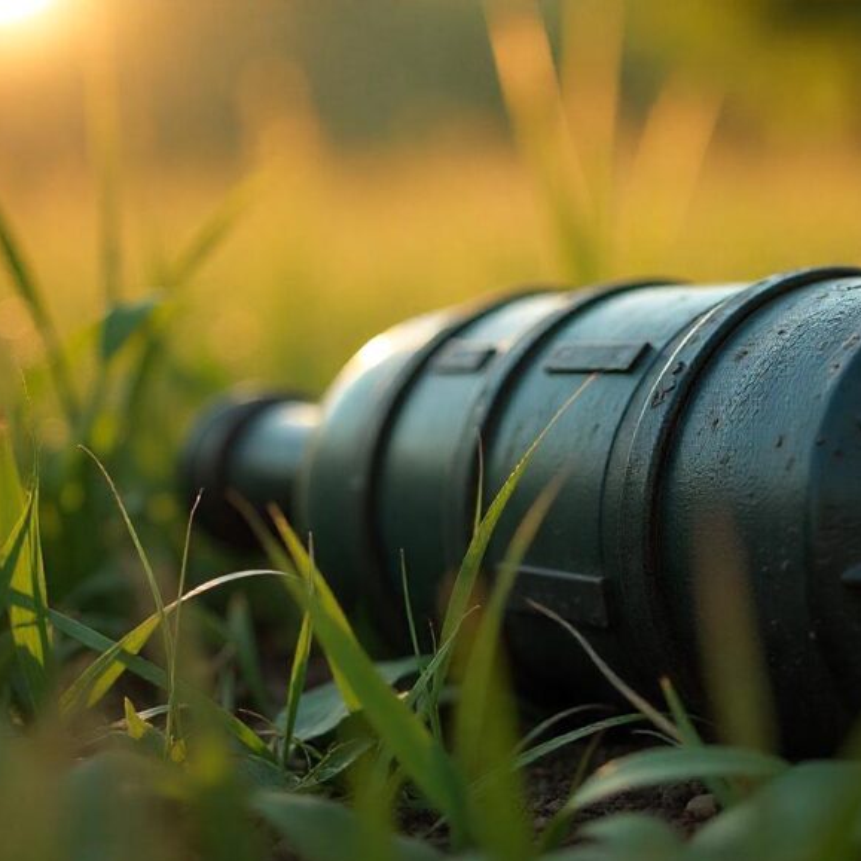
depth of the raised metal tab located at <562, 595>
Answer: 18 in
Estimate the camera's range to the green metal cylinder.
Answer: 17 in
Which object lies further away from the lens, the point at <766, 430> or the point at <403, 400>?
Answer: the point at <403, 400>
Find the depth of the point at <818, 405>.
Answer: 16 in
How far is the point at <357, 531> from me, looking through this camera?
Answer: 21 in
how far the point at <766, 430> from the raised metal tab located at <562, 595>
Answer: 3 in
